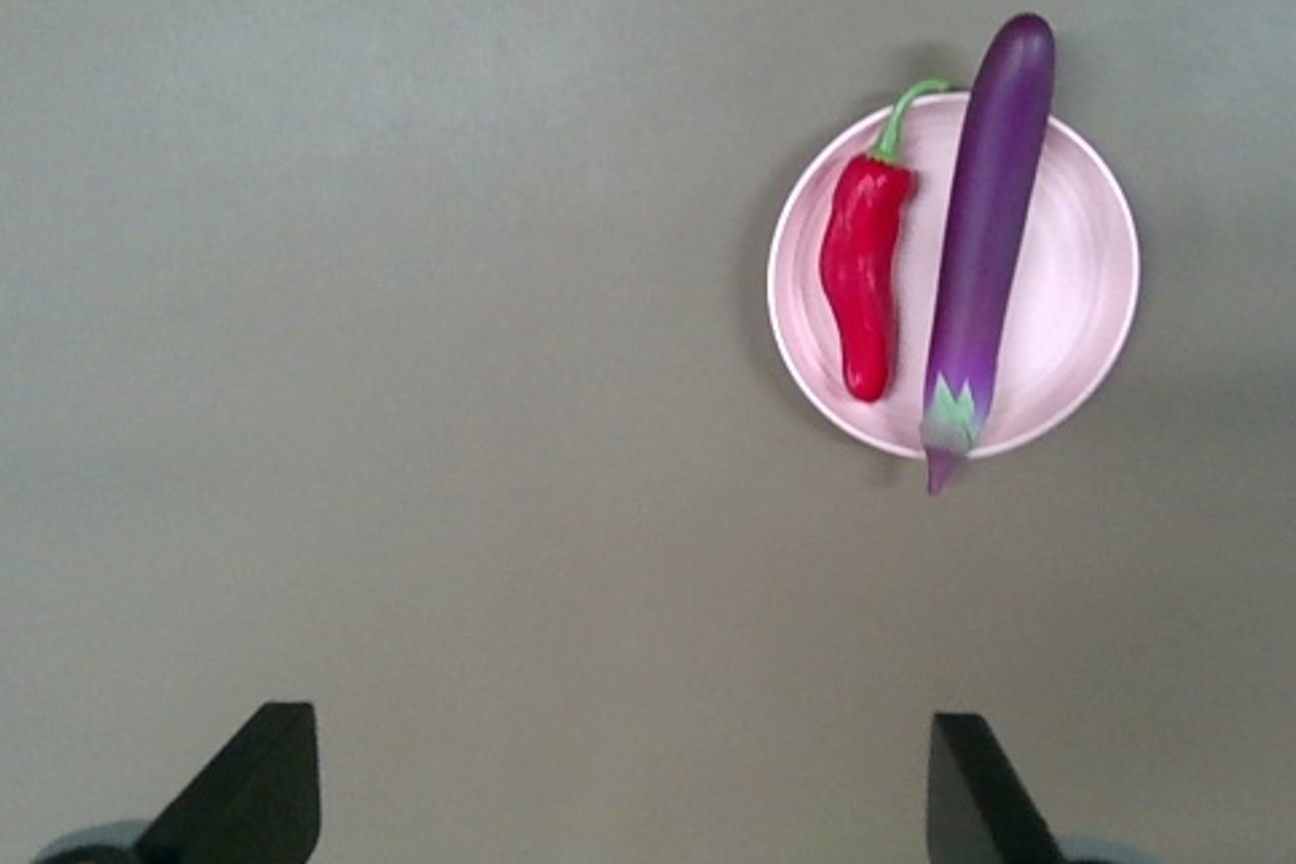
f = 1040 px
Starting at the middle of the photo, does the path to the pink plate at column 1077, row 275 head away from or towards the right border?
Towards
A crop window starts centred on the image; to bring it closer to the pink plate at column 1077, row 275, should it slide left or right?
Right
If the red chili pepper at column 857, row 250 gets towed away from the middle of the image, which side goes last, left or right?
Left
